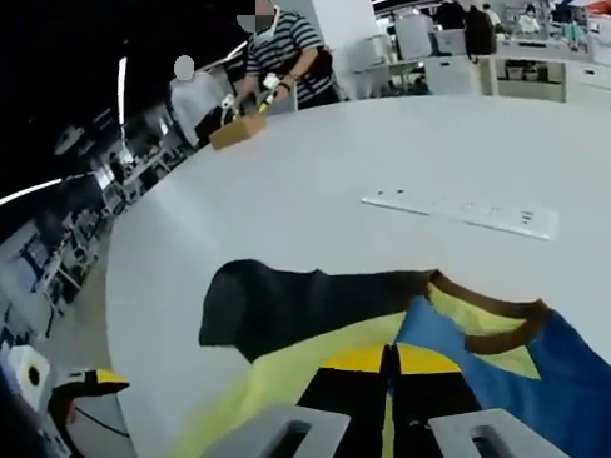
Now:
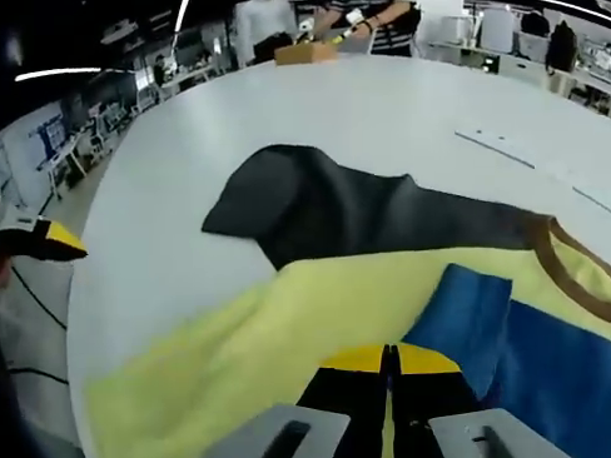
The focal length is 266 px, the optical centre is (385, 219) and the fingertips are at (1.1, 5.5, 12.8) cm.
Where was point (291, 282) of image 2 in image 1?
[260, 371]
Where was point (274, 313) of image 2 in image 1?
[256, 392]
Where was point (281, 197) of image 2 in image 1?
[239, 308]
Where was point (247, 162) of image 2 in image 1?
[212, 283]
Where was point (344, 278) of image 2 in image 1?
[291, 362]
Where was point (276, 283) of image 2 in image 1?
[252, 374]
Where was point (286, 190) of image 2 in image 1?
[241, 302]
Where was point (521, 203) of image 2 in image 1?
[411, 262]
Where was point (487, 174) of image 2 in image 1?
[386, 238]
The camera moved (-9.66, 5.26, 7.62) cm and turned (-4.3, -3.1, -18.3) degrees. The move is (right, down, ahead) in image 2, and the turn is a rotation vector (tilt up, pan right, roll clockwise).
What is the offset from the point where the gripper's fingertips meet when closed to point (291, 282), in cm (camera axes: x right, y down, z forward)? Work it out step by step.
Match in image 1: (260, 371)
Lens distortion: too large to triangulate
Estimated depth ≈ 16.0 cm
Right of the camera ≈ -6.1 cm
Down from the camera ≈ 4.0 cm
Offset = (right, down, depth) − fingertips = (-6.1, 4.0, 16.0) − (1.1, 5.5, 12.8) = (-7.2, -1.5, 3.2) cm
If I closed now, would that point be between the fingertips? no
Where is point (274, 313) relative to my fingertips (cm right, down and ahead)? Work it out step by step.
Match in image 1: (256, 392)
Lens distortion: too large to triangulate
Estimated depth ≈ 14.5 cm
Right of the camera ≈ -6.7 cm
Down from the camera ≈ 5.7 cm
Offset = (right, down, depth) − fingertips = (-6.7, 5.7, 14.5) − (1.1, 5.5, 12.8) = (-7.8, 0.2, 1.7) cm
If I closed now, would that point be between the fingertips? no
